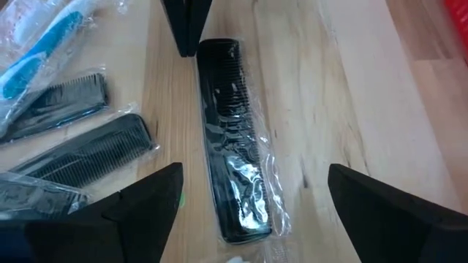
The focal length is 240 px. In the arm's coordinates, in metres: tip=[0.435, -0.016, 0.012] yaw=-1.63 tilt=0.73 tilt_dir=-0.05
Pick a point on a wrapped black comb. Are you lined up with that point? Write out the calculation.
Wrapped black comb: at (234, 139)
Going straight down, the gripper lands at: (253, 181)
Gap right in the image ≈ -0.011 m
Gap up in the image ≈ 0.024 m
Image right, in the arm's axes = (cos(yaw), sin(yaw)) = (cos(-1.63), sin(-1.63)) = (-0.059, -0.998)
Image up, in the arm's axes = (-sin(yaw), cos(yaw)) = (0.998, -0.059)
Move = gap right × image right + gap up × image up = -0.011 × (-0.059, -0.998) + 0.024 × (0.998, -0.059) = (0.025, 0.010) m
Target = tip + move = (0.435, -0.016) + (0.025, 0.010) = (0.460, -0.006) m
Length of the move = √(0.025² + 0.010²) = 0.027 m
Lined up (within 0.02 m)? 0.027 ≥ 0.02, so no
